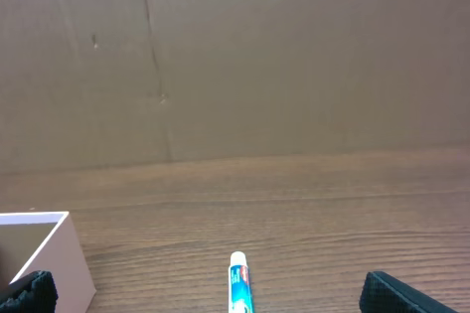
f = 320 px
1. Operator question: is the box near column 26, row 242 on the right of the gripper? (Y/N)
N
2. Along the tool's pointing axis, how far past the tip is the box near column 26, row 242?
7.6 in
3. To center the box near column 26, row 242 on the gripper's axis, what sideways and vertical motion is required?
left 7.2 in and down 5.1 in
